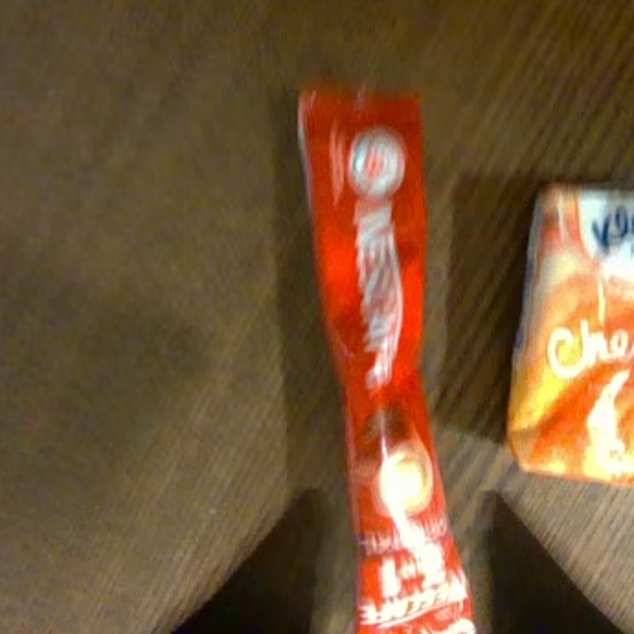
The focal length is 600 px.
**How long is a straight line from the fingertips to the orange sachet strip at pixel (361, 125)? Tell me briefly.**
9.7 cm in a straight line.

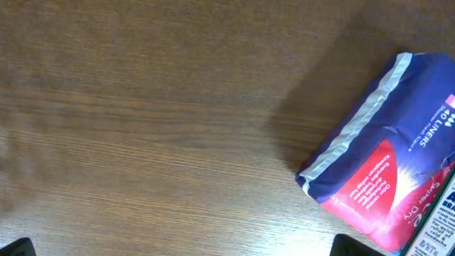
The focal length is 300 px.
**How long is a straight line from the fingertips to the small dark green packet at pixel (440, 250)? Tell me briefly.**
20.8 cm in a straight line.

